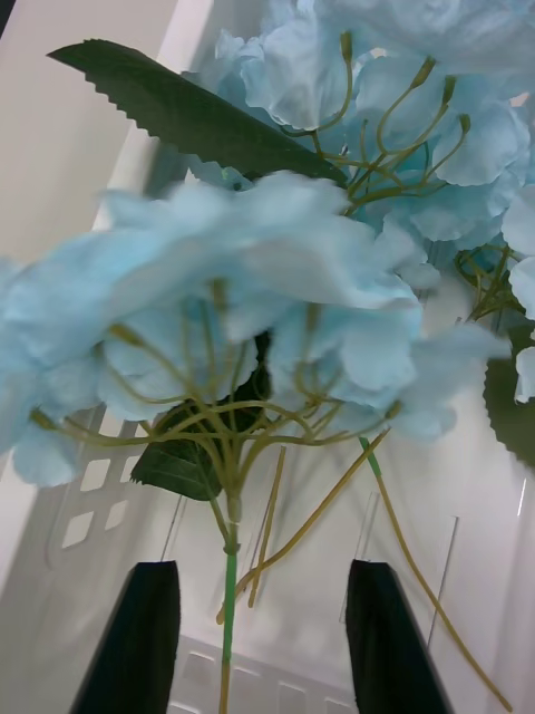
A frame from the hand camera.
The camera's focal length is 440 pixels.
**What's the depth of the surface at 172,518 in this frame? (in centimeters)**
about 25.6 cm

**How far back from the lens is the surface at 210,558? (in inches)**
about 9.9 in

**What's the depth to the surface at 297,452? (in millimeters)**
about 259 mm

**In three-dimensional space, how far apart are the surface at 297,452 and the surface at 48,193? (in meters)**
about 0.245 m

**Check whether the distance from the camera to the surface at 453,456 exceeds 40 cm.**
no

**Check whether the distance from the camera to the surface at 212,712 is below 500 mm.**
yes

